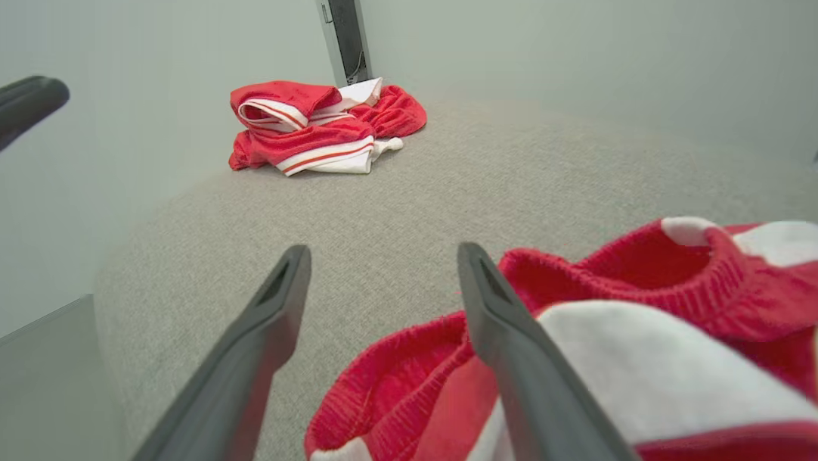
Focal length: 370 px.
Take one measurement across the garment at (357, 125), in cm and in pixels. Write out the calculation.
True size: about 19.7 cm
Endpoints: (246, 129), (423, 124)
Apparent size = sqrt((423 - 246)^2 + (129 - 124)^2) = 177 px
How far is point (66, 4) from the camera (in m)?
0.578
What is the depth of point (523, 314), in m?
0.083
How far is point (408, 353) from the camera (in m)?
0.170
